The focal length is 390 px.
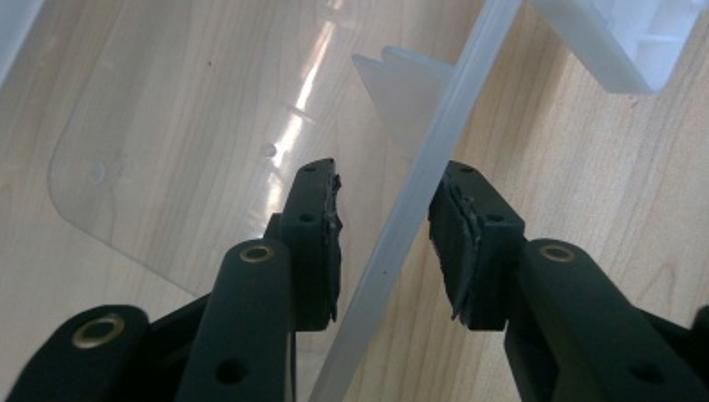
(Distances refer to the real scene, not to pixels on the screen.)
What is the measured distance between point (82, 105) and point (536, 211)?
0.711ft

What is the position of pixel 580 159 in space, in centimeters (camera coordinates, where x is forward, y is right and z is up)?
(14.6, 8.5, 1.6)

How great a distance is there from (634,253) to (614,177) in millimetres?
28

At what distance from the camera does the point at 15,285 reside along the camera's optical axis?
19.4 cm

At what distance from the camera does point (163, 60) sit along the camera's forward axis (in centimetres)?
18.6

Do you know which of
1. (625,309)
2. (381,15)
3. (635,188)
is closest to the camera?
(625,309)

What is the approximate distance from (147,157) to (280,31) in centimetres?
8.6

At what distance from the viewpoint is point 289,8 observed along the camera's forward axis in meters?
0.175

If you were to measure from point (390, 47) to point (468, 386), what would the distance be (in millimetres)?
139

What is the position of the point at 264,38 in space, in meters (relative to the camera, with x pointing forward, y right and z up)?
(0.176, -0.041, 0.074)

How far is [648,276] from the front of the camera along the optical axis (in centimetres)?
13.9

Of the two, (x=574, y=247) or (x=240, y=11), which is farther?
(x=240, y=11)

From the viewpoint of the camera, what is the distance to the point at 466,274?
0.268ft

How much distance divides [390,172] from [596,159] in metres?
0.078

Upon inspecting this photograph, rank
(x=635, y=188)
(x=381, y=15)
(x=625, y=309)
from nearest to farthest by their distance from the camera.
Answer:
(x=625, y=309) < (x=635, y=188) < (x=381, y=15)

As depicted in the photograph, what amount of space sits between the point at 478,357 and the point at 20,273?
21.9 cm

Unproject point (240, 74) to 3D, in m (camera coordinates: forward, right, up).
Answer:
(0.177, -0.052, 0.058)

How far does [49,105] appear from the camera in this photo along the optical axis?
0.197 m

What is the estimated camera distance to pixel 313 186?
97mm

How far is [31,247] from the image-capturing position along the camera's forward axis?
19.4 centimetres

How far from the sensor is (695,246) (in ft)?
0.449

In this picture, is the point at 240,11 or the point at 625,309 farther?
the point at 240,11

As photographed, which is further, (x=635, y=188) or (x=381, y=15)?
(x=381, y=15)
